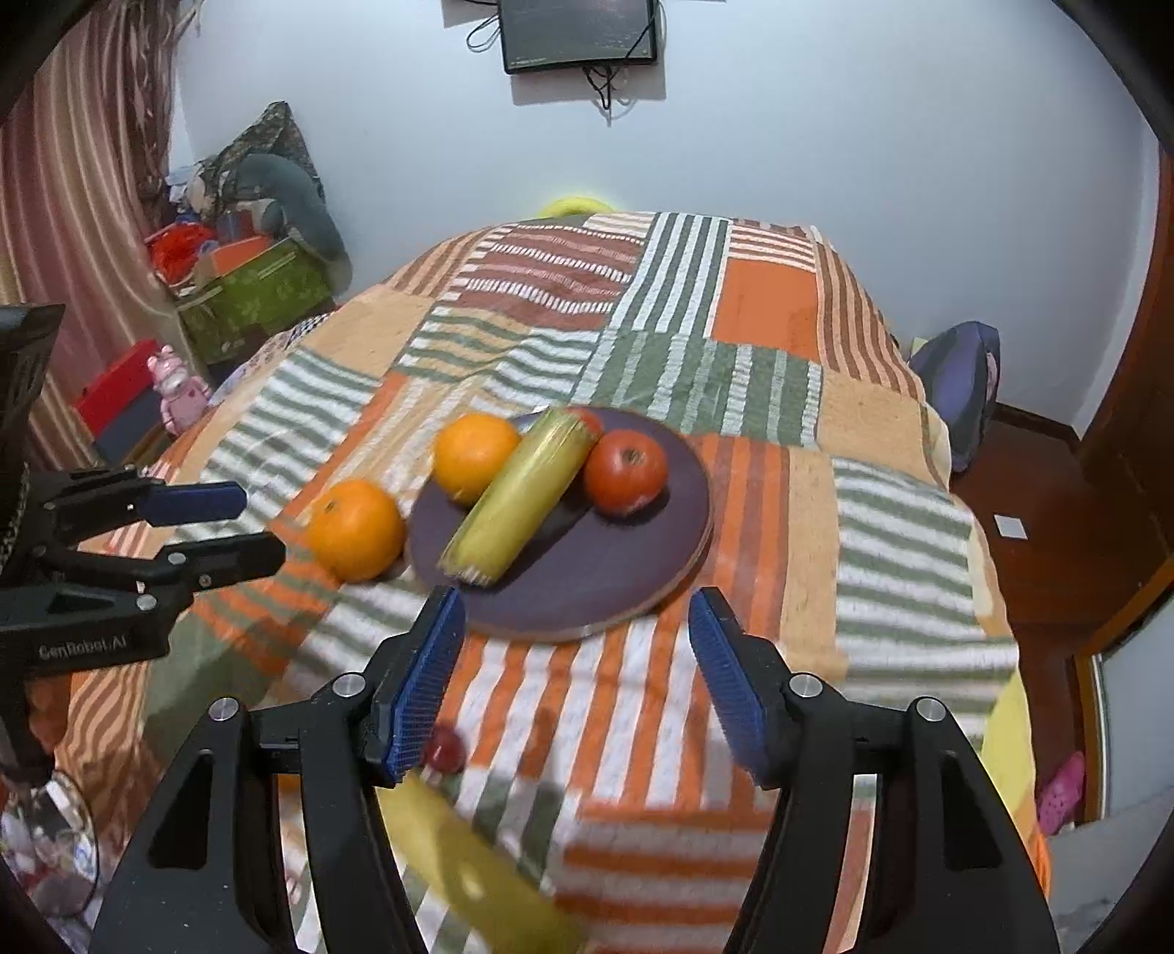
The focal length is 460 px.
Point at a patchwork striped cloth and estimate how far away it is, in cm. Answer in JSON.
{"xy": [735, 332], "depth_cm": 40.9}
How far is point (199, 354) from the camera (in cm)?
119.6
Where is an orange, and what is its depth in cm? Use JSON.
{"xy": [356, 531], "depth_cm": 24.3}
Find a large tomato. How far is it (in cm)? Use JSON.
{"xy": [625, 472], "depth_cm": 25.3}
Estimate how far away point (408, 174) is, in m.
1.104
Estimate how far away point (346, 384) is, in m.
0.413
